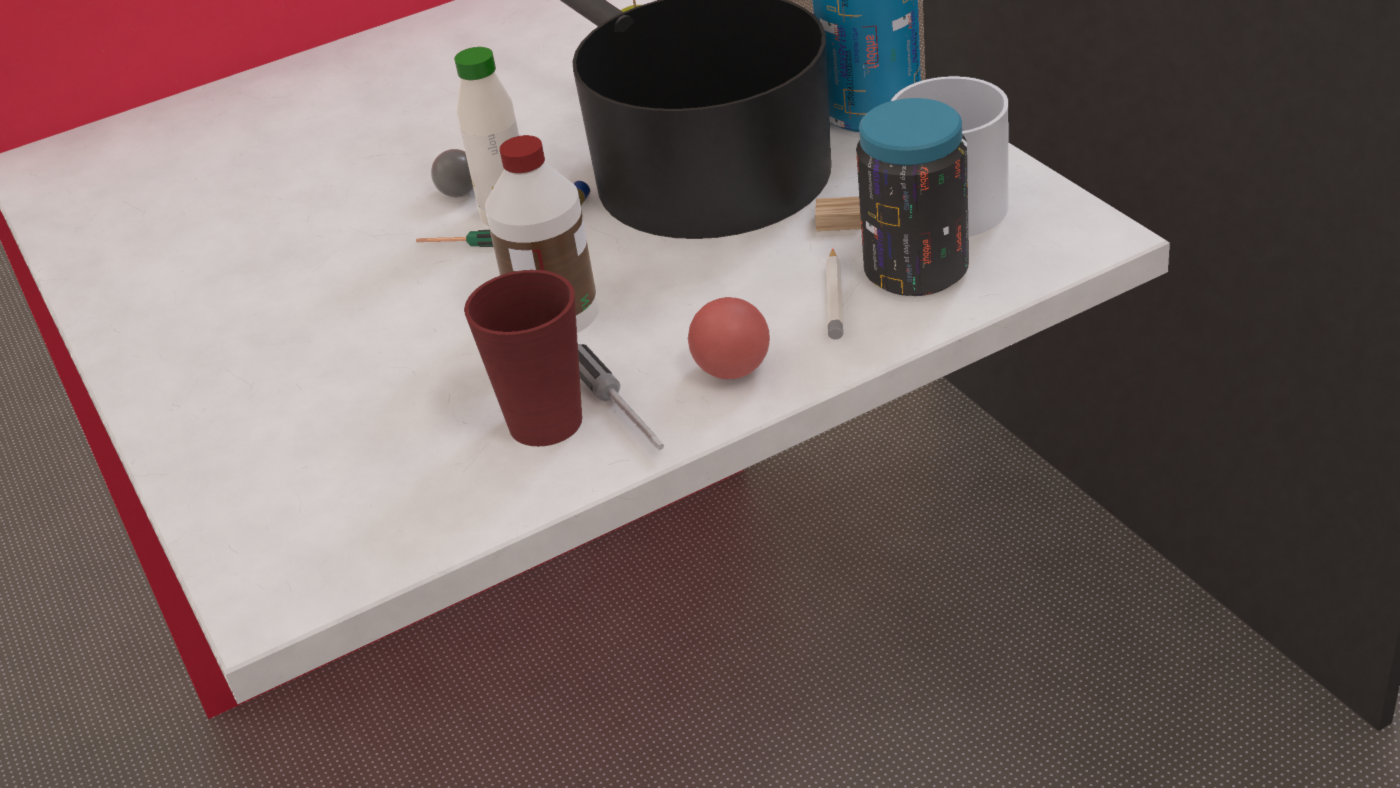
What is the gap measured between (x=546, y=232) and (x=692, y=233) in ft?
0.561

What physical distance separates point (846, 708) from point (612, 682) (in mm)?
280

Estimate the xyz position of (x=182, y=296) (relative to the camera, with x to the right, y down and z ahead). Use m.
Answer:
(-0.410, -0.077, 1.352)

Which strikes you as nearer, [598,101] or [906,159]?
[906,159]

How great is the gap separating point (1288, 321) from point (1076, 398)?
0.433 metres

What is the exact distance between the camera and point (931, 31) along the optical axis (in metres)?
2.076

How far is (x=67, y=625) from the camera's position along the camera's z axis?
7.218 feet

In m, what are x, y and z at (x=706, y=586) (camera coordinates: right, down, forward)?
(0.008, 0.240, 2.125)

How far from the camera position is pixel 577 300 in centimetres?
123.8

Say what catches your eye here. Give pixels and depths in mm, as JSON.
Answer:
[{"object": "jar", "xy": [913, 196], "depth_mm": 1182}, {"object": "bottle", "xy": [540, 223], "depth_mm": 1188}]

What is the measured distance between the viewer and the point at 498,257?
4.014 ft

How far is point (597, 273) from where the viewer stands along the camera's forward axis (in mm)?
1311

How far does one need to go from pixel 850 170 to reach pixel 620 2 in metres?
0.414

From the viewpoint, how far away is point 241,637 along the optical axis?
40.97 inches

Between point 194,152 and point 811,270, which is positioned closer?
point 811,270

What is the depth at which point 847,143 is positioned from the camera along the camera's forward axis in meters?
1.423

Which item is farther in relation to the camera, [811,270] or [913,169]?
[811,270]

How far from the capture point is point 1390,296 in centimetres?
156.5
